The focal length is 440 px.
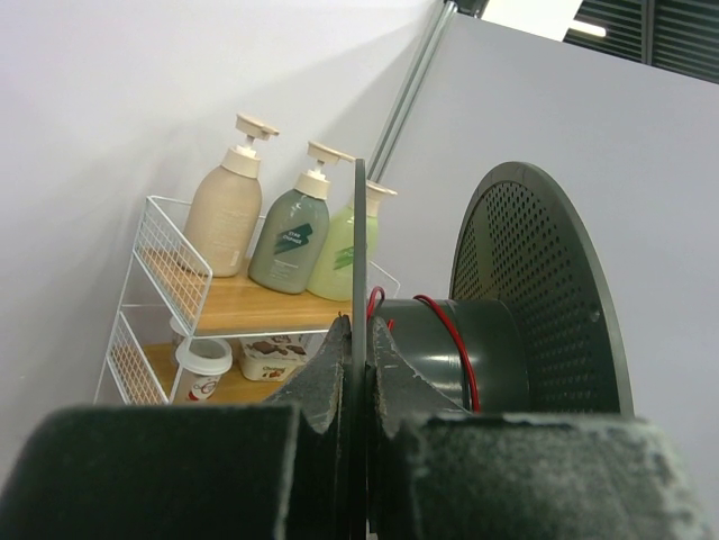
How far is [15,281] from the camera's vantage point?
517mm

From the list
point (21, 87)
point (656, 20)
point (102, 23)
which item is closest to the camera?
point (21, 87)

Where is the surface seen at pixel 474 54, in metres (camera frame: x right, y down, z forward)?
(0.206, -0.413, 0.836)

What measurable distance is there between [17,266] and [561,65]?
0.856m

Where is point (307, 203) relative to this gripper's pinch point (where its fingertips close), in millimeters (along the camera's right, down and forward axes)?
(-75, -109, 430)

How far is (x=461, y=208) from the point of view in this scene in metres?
0.867

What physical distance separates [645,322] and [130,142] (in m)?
0.795

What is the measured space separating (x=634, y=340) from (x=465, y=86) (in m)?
0.547

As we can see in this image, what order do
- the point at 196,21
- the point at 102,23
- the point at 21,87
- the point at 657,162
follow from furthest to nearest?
the point at 657,162 → the point at 196,21 → the point at 102,23 → the point at 21,87

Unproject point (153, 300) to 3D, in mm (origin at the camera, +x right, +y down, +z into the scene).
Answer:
(-312, 44, 642)

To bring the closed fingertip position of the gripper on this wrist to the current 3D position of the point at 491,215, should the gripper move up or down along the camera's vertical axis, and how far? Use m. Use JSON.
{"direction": "up", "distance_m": 0.048}

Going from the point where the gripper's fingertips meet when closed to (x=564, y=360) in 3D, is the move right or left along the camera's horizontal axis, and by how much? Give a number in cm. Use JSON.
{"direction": "right", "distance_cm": 7.9}

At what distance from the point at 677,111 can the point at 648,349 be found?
369mm

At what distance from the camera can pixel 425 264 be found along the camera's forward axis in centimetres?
91.7

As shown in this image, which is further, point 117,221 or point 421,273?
point 421,273

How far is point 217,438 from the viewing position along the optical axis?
3.2cm

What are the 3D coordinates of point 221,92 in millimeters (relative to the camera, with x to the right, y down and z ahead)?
(-200, -246, 605)

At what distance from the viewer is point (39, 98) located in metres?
0.454

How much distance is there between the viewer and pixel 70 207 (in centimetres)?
52.5

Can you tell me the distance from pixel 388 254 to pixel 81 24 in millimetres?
657

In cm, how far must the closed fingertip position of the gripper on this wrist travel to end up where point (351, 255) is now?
49.2

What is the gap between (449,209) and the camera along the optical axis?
2.886ft

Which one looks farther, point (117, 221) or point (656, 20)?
point (656, 20)

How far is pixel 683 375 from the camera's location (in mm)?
674

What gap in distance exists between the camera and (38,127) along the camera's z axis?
464 mm

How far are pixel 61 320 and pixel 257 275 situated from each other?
266mm
